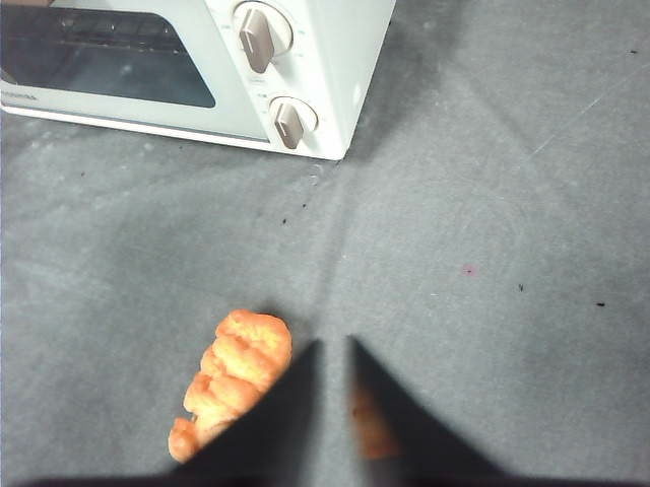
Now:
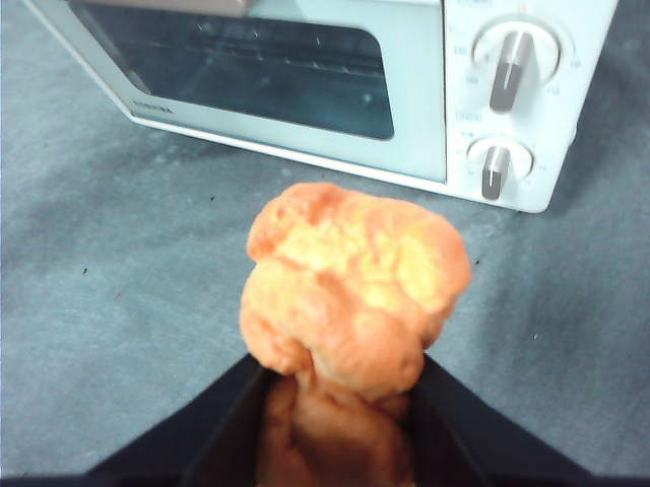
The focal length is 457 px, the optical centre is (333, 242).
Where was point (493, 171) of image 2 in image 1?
[281, 123]
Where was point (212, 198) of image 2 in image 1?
[82, 174]
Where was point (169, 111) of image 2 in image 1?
[33, 98]
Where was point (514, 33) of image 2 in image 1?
[250, 11]
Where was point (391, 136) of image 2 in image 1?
[214, 104]
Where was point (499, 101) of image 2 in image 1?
[254, 64]
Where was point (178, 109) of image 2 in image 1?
[41, 95]
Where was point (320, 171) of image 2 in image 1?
[178, 143]
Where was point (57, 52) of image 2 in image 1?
out of view
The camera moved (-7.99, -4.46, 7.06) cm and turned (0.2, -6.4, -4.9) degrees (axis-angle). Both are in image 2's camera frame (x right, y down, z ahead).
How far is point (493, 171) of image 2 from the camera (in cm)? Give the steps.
In image 1: (281, 123)
Lens distortion: small
With the camera's turn undone = (281, 123) rotated by (-0.2, 6.4, 4.9) degrees = (342, 124)
Disparity in x = 342 − 493 = -151 px
Pixels from centre = 342 − 333 = 9 px
Depth = (focal length × move right − pixels from centre × move ahead) ÷ disparity = (457 × (-7.99) − 9 × 7.06) ÷ (-151) = (-3651.43 − 63.54) ÷ (-151) = -3714.97 ÷ (-151) = 24.6 cm
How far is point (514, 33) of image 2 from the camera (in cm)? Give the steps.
In image 1: (250, 11)
Lens distortion: small
With the camera's turn undone = (250, 11) rotated by (-0.2, 6.4, 4.9) degrees = (322, 12)
Disparity in x = 322 − 514 = -192 px
Pixels from centre = 322 − 333 = -11 px
Depth = (focal length × move right − pixels from centre × move ahead) ÷ disparity = (457 × (-7.99) − (-11) × 7.06) ÷ (-192) = (-3651.43 − (-77.66)) ÷ (-192) = -3573.77 ÷ (-192) = 18.6 cm
